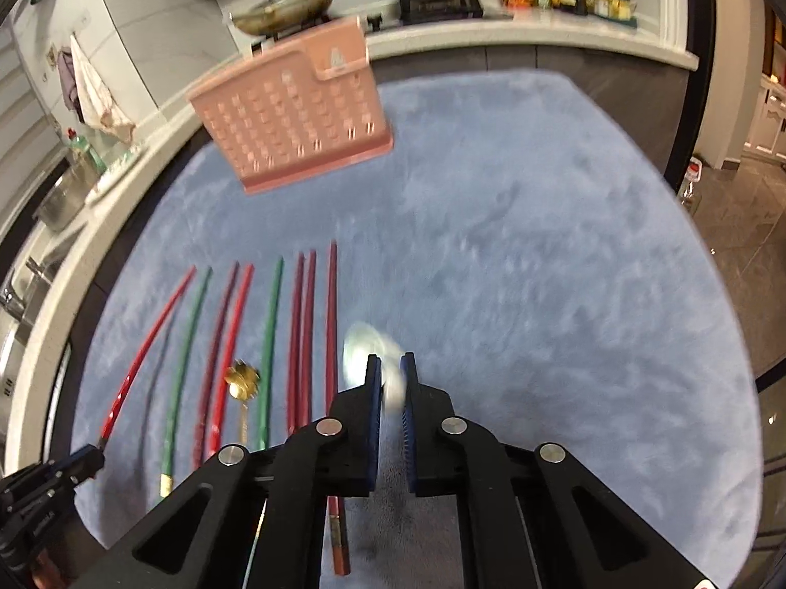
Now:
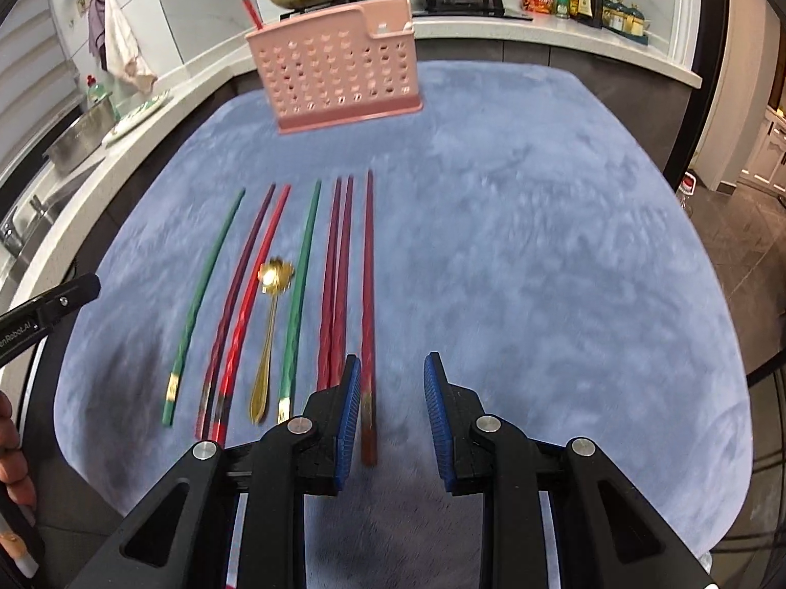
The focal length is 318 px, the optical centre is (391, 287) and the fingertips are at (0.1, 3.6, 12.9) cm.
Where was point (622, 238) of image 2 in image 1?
[630, 300]
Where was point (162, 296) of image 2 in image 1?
[145, 389]
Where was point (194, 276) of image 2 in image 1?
[171, 370]
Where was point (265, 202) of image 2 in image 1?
[229, 287]
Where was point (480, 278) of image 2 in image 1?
[455, 386]
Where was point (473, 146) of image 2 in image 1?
[451, 194]
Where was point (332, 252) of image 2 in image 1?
[295, 355]
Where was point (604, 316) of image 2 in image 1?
[602, 415]
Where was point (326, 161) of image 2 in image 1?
[289, 229]
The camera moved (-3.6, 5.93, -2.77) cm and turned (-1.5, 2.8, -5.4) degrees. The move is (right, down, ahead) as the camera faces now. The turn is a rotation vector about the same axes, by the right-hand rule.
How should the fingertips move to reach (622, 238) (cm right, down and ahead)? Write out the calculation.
Same point in image 1: (630, 300)
Lens distortion: too large to triangulate
Depth by eye ≈ 20.5 cm
Right of the camera ≈ 18.7 cm
Down from the camera ≈ -4.0 cm
From the fingertips = (right, down, depth) - fingertips = (18.7, -4.0, 20.5) - (0.1, 3.6, 12.9) = (18.6, -7.6, 7.6) cm
Is that point where the fingertips would close? no
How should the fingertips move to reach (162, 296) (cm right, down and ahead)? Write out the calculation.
Same point in image 1: (145, 389)
Lens distortion: too large to triangulate
Depth by eye ≈ 23.8 cm
Right of the camera ≈ -21.2 cm
Down from the camera ≈ 0.8 cm
From the fingertips = (right, down, depth) - fingertips = (-21.2, 0.8, 23.8) - (0.1, 3.6, 12.9) = (-21.3, -2.8, 10.9) cm
Is that point where the fingertips would close? no
